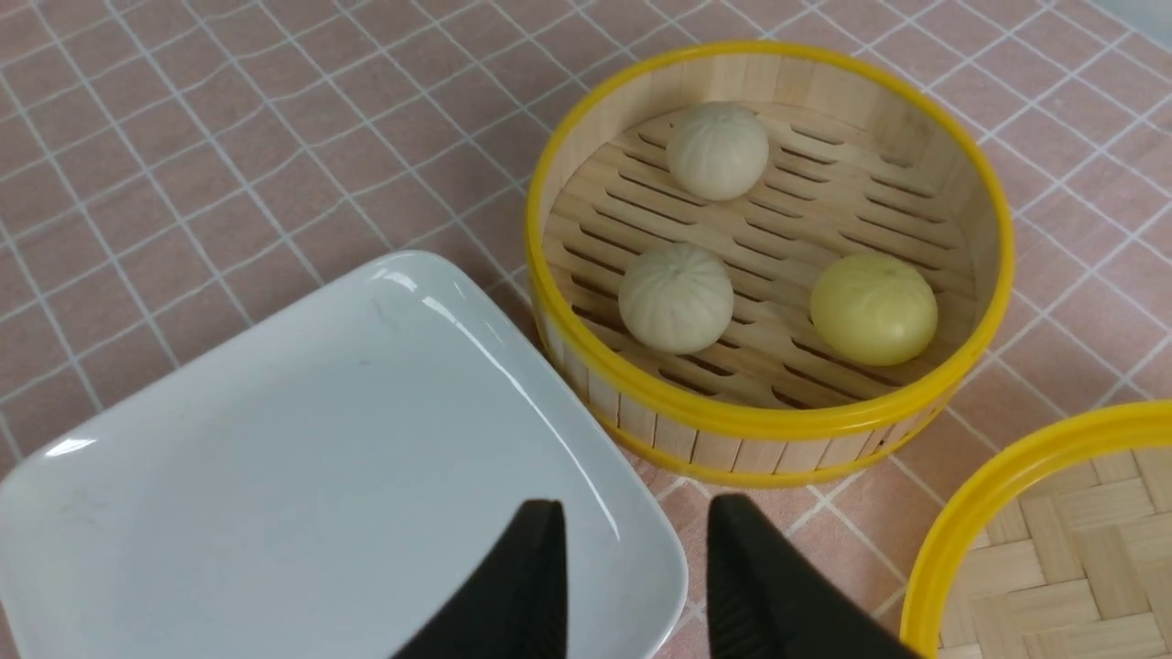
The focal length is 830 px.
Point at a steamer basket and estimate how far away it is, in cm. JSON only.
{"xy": [758, 413], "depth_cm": 33.3}
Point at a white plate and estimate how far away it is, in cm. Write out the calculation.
Pixel: (258, 520)
Opposite edges: (36, 455), (621, 455)
Apparent span = 621 − 36 = 585 px
True span ≈ 26.2 cm
Depth = focal length × true span / apparent span = 830 × 26.2 / 585 = 37.2 cm
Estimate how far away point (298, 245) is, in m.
0.465
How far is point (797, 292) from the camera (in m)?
0.409
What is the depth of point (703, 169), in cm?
41.5
